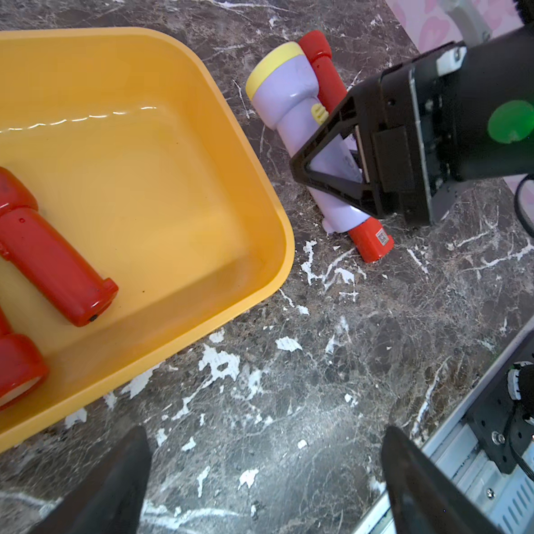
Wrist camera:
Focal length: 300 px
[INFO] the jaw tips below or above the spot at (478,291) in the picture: below
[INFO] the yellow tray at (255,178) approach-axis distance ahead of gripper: 205mm
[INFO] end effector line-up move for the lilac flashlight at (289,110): right by 16mm, up by 85mm
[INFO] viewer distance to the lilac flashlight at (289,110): 201mm
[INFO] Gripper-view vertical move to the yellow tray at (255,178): up
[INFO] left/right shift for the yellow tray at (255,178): left by 8mm
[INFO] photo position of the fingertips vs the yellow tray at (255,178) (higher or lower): lower
